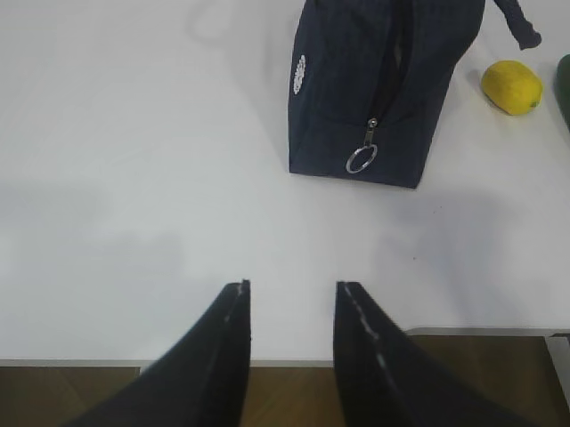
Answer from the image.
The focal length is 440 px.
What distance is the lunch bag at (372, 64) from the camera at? 24.1 cm
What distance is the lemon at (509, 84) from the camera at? 39.2 cm
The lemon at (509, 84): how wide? 5.3 cm
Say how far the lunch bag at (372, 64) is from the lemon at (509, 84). 21.5 cm
